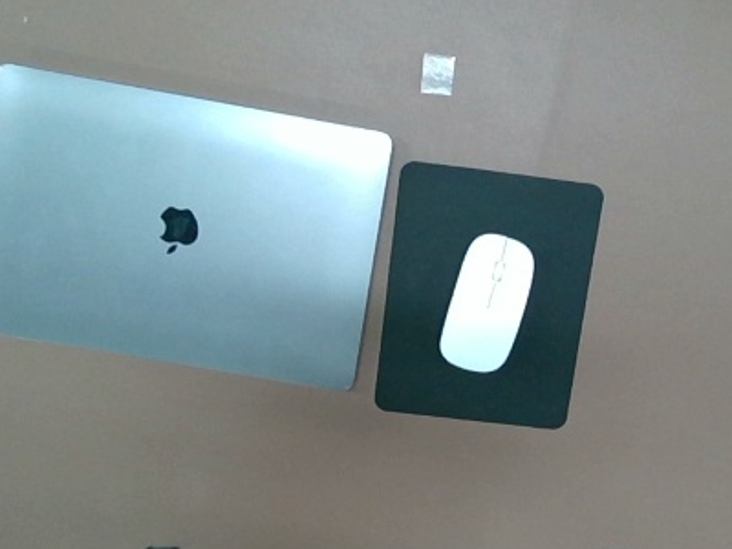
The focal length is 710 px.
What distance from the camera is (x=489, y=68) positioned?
0.546 meters

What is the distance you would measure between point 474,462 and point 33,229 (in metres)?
0.404

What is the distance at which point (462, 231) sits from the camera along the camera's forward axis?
56.5 cm

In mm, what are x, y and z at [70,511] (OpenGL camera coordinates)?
(-253, -205, -629)

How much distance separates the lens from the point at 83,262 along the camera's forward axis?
1.930 feet

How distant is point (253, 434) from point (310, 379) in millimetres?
71

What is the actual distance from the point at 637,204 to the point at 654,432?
0.196m

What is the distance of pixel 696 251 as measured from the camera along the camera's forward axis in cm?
55.5

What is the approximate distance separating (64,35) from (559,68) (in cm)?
37.9

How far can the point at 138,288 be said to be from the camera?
58.8 cm

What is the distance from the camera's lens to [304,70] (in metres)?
0.558

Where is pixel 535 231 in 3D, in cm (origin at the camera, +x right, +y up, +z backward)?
(13.6, 3.4, -56.1)

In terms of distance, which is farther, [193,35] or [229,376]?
[229,376]

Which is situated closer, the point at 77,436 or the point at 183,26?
the point at 183,26

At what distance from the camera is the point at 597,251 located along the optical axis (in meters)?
0.561

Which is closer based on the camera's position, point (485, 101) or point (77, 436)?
point (485, 101)

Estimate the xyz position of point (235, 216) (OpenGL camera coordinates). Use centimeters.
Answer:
(-10.1, 4.5, -57.1)

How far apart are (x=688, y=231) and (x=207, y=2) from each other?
0.416 m

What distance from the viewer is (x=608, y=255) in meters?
0.561

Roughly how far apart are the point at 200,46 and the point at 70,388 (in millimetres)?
299

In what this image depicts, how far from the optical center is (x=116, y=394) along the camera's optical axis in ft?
2.000
